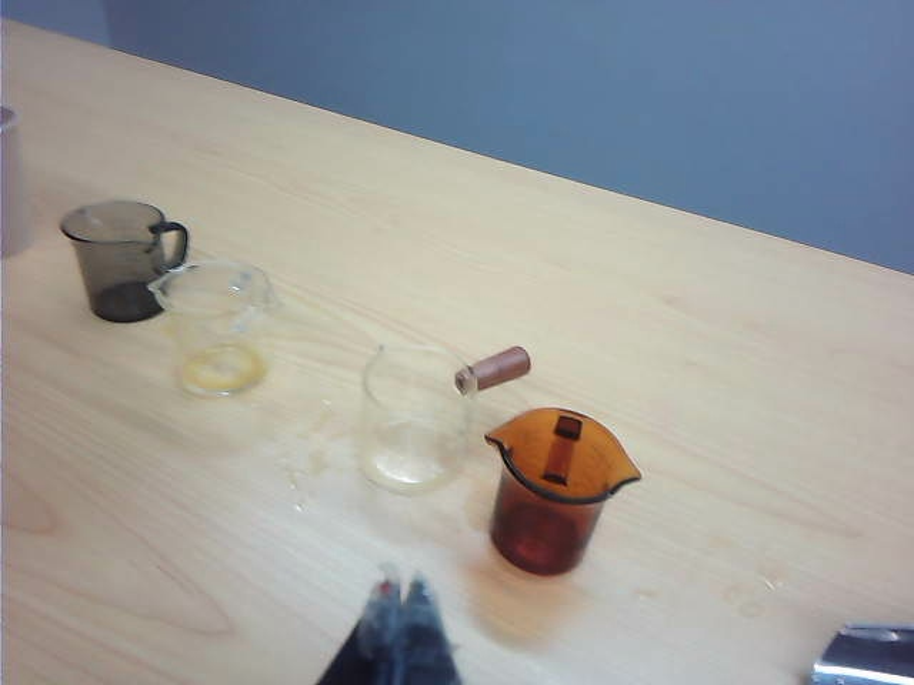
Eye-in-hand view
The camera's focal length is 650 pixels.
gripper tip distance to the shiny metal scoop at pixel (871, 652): 27.0 centimetres
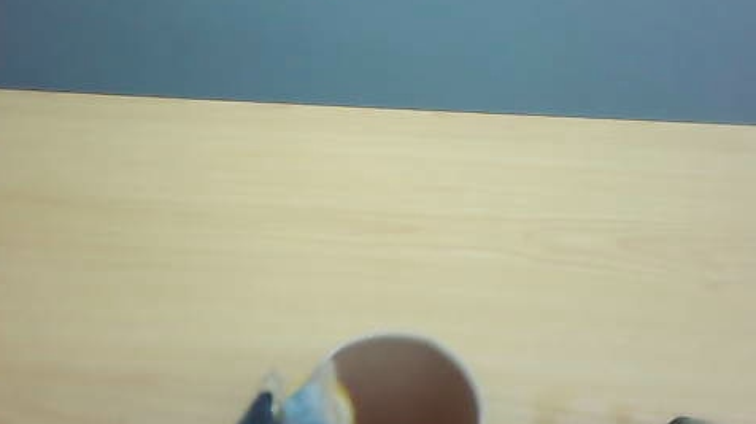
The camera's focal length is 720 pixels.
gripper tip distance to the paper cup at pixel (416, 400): 26.0 centimetres
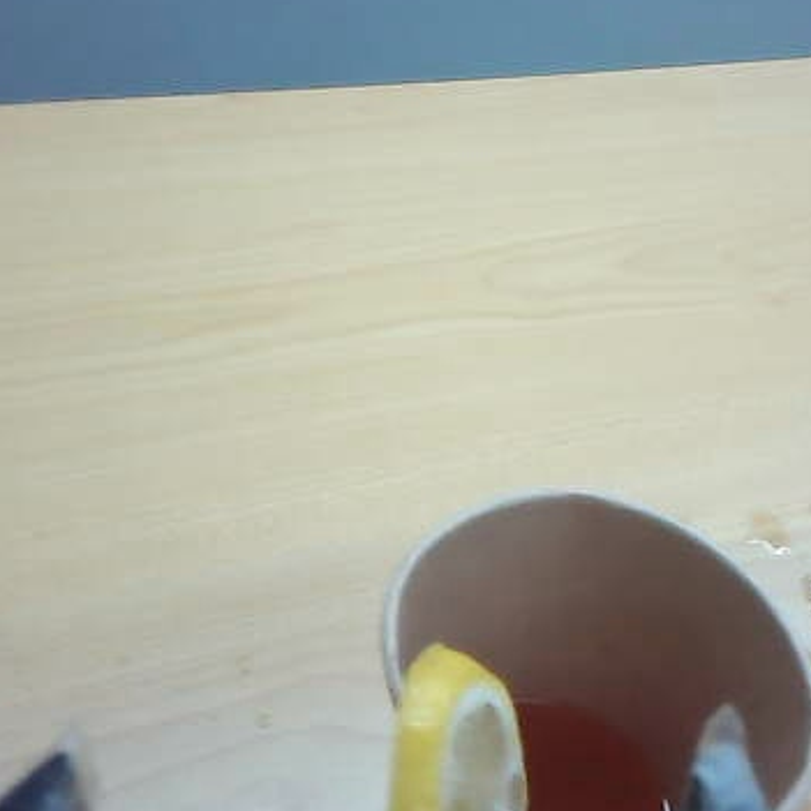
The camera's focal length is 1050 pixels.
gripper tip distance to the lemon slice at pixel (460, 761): 6.0 centimetres
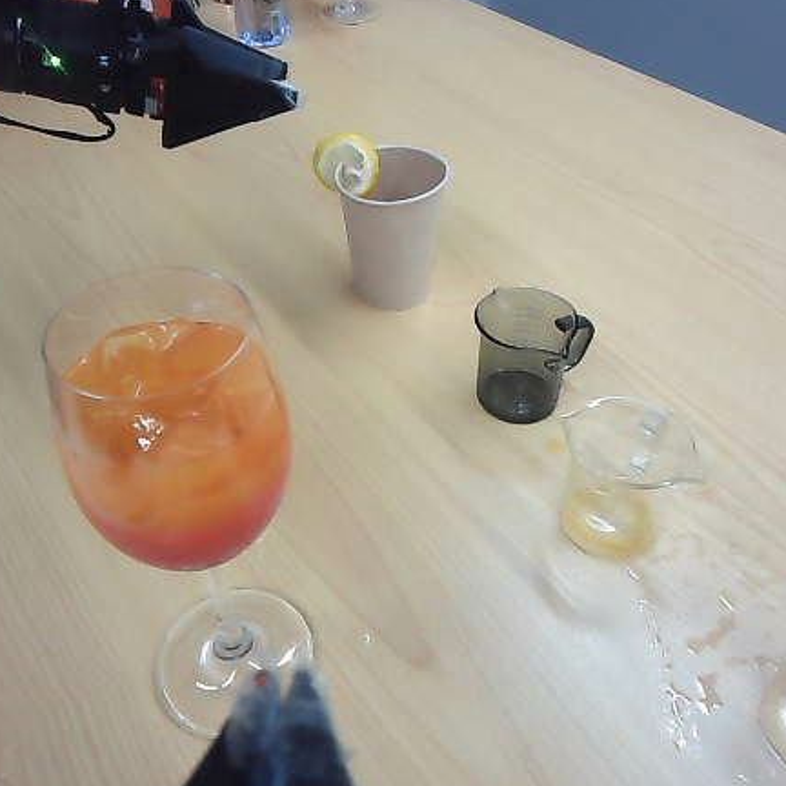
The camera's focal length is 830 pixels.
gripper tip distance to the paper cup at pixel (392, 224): 44.4 centimetres
